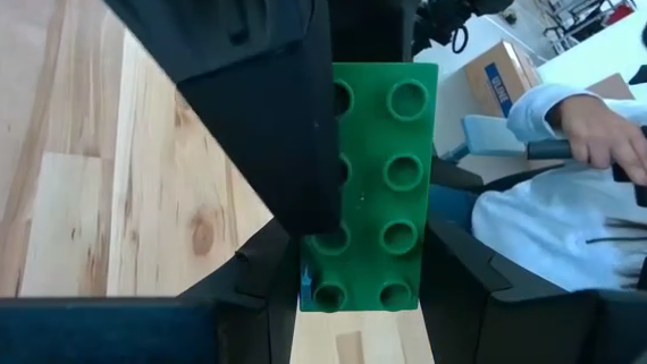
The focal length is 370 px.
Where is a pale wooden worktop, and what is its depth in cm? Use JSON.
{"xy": [59, 183], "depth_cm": 24.8}
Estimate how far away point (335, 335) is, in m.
0.33
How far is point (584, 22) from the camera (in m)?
3.59
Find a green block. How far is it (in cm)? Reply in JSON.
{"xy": [377, 187], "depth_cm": 8.6}
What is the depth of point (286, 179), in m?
0.06
